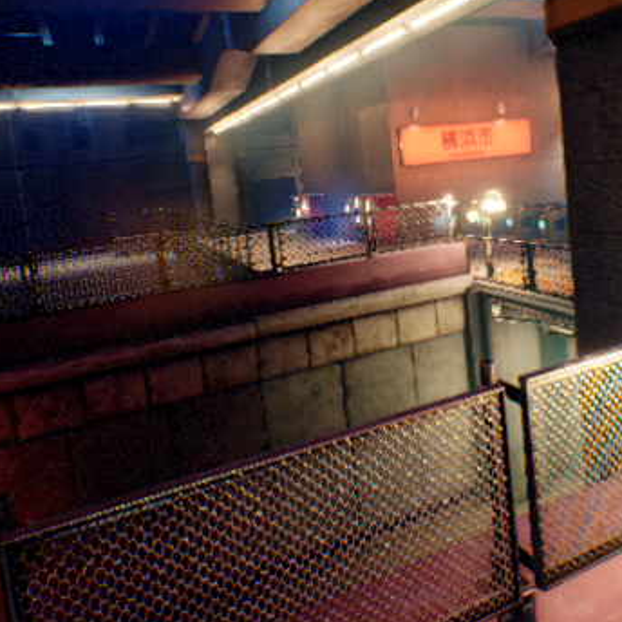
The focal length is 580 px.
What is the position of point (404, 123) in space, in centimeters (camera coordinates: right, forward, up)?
(386, 2267, 774)

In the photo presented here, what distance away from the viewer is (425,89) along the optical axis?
22.7m

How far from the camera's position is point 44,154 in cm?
4230

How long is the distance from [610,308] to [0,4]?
550 inches

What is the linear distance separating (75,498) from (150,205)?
3675 centimetres

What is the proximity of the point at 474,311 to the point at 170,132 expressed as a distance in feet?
114

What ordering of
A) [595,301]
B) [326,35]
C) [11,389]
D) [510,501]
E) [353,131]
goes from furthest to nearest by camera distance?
[353,131] → [326,35] → [11,389] → [595,301] → [510,501]

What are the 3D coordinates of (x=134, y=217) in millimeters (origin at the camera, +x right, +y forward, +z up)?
(-12708, 43581, 7115)

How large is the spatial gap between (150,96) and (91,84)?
4885 millimetres

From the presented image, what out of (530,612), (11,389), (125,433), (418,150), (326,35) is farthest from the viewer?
(418,150)

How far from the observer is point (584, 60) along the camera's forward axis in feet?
19.0

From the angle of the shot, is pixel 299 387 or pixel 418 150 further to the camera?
pixel 418 150

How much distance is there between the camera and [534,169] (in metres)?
25.2

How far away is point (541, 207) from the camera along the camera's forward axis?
20621 mm

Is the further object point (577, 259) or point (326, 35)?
point (326, 35)

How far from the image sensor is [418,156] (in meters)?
22.9

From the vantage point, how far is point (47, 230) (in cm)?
4331

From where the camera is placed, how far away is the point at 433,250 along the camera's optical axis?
15117 mm

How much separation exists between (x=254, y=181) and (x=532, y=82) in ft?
95.1

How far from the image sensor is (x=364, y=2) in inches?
459

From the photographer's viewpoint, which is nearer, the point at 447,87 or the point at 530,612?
the point at 530,612

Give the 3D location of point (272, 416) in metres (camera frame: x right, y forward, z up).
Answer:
(-0.82, 14.33, -2.36)

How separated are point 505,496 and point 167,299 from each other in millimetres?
10953
